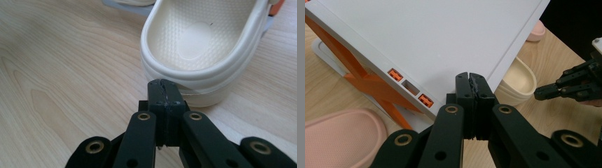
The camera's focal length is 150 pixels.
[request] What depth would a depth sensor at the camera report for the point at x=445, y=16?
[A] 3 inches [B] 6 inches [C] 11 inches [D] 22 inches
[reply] B
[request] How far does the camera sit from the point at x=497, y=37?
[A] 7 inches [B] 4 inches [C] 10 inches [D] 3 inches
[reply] A
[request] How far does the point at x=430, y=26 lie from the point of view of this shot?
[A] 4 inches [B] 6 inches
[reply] B
